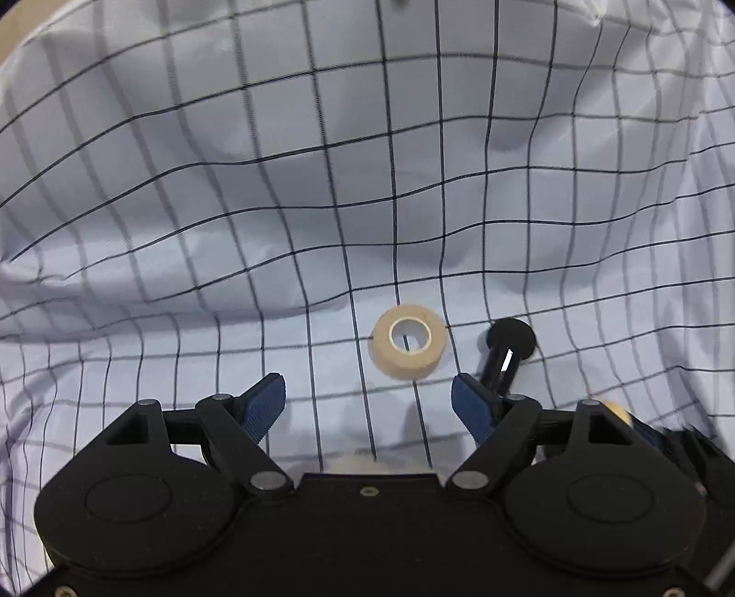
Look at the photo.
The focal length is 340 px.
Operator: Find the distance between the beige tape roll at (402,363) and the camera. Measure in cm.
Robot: The beige tape roll at (402,363) sits about 21.2 centimetres away.
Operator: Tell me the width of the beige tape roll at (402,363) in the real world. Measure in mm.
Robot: Close to 48 millimetres.
